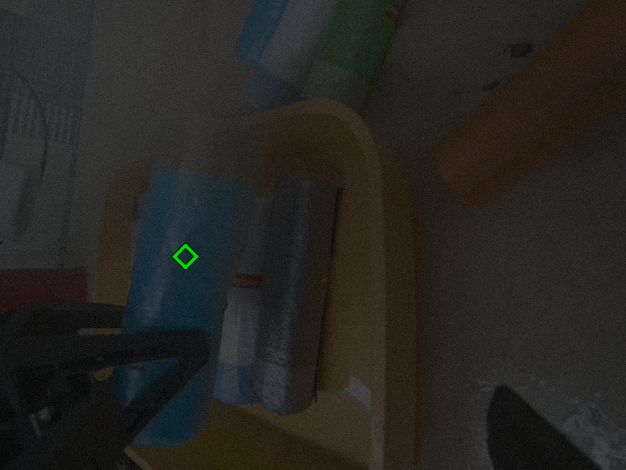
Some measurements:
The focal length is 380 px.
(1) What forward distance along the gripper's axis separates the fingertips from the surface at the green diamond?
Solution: Approx. 88 millimetres
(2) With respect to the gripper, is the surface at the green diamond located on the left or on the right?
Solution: Left
